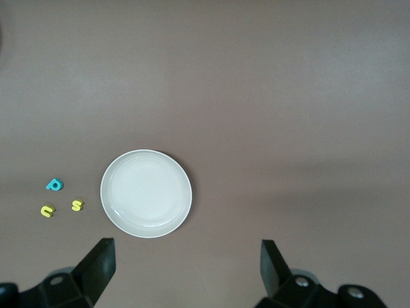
How wide is the empty beige plate at [147, 193] from the gripper's point of view? Answer: 7.8 inches
